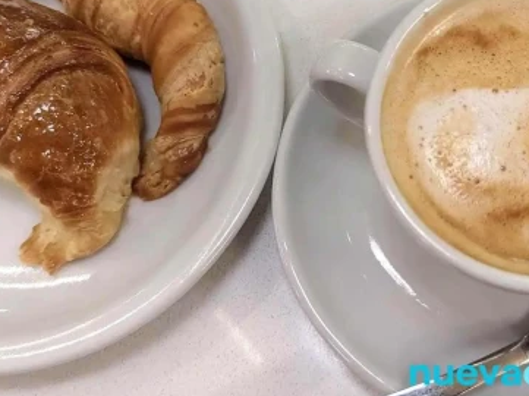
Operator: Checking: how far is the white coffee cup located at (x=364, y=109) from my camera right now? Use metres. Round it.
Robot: About 0.34 m.
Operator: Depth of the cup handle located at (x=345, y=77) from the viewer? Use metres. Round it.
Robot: About 0.33 m.
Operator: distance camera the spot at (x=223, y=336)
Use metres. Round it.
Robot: About 0.38 m.
